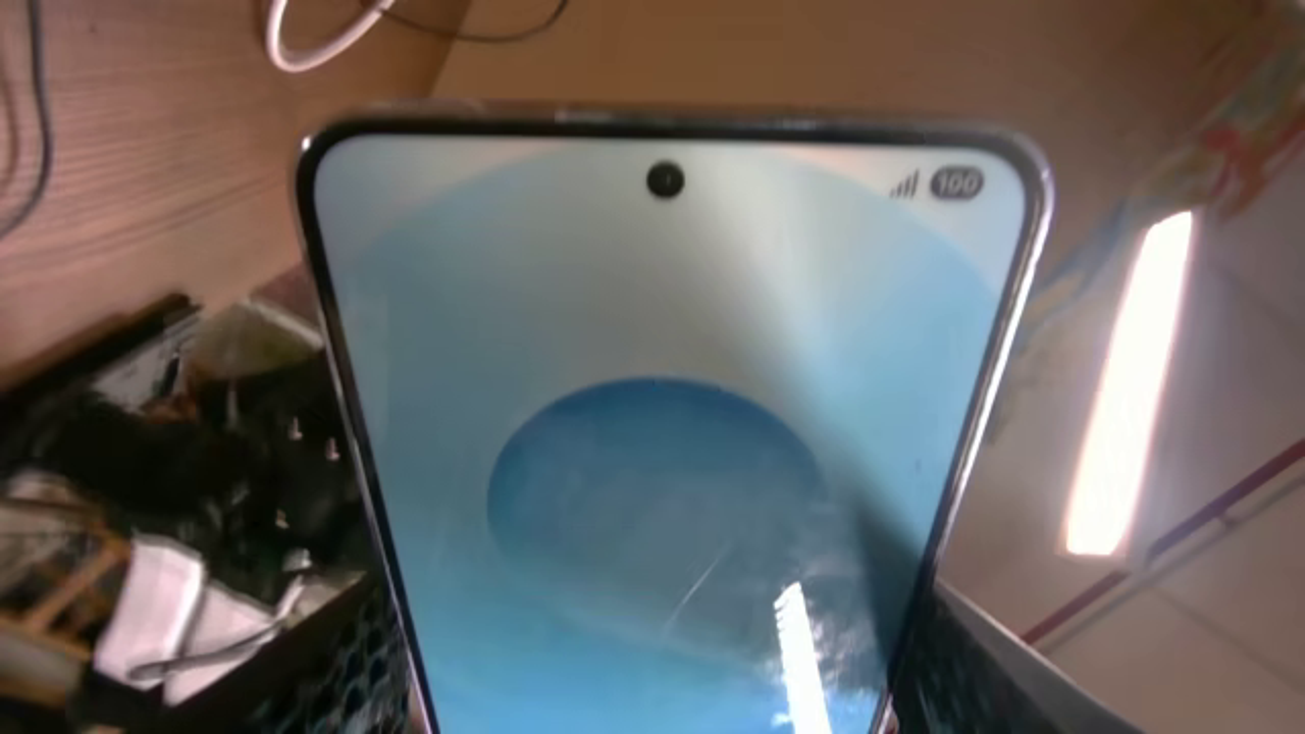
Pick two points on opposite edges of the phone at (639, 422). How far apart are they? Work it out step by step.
True span ≈ 7.0 cm
Opposite edges: (347, 422), (981, 422)
Apparent span = 981 - 347 = 634 px
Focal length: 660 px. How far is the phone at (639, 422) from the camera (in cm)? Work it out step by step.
Depth = focal length × true span / apparent span = 660 × 7.0 / 634 = 7.3 cm
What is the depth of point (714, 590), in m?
0.083
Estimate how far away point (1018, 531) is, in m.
2.334
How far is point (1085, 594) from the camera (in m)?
2.198
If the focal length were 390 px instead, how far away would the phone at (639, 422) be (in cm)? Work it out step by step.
Depth = focal length × true span / apparent span = 390 × 7.0 / 634 = 4.3 cm
